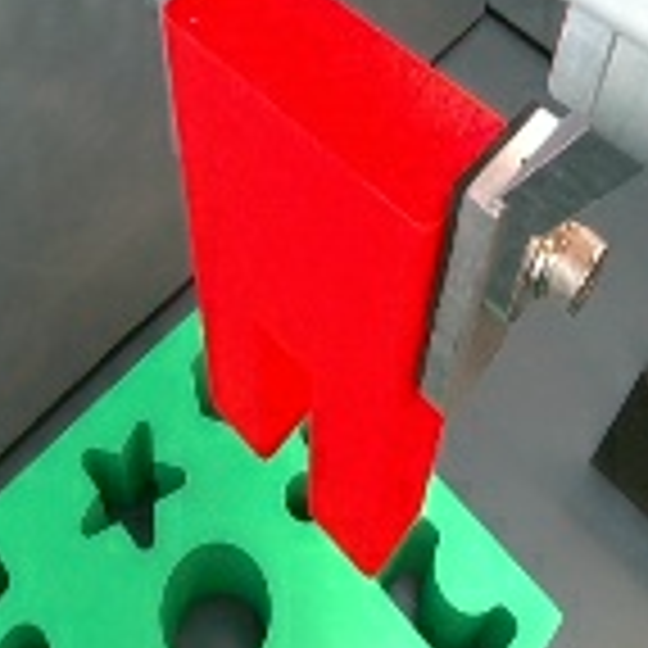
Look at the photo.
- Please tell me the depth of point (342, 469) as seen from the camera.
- 171 millimeters
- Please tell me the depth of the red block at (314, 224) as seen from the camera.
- 133 millimeters
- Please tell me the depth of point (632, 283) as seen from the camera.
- 512 millimeters
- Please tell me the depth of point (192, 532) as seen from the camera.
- 344 millimeters
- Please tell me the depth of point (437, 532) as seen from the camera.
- 356 millimeters
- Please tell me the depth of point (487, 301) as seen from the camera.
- 122 millimeters
